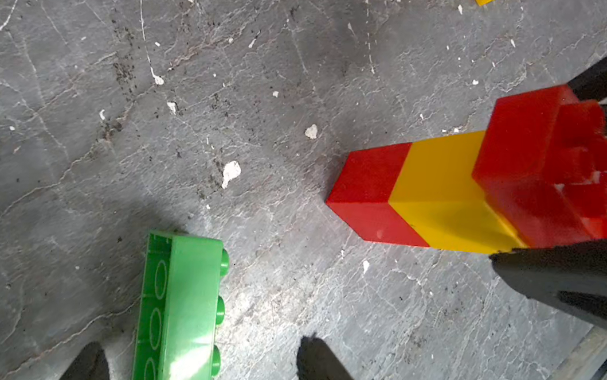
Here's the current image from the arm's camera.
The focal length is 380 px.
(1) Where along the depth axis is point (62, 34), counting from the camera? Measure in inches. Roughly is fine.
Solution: That's 5 in.
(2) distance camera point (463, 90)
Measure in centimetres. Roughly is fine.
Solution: Around 28 cm.
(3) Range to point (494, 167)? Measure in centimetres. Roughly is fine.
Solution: It's roughly 14 cm from the lens.
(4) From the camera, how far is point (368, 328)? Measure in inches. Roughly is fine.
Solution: 9 in, roughly.
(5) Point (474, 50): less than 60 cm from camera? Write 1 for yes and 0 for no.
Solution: 1
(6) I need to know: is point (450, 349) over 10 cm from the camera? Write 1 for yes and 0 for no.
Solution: 1
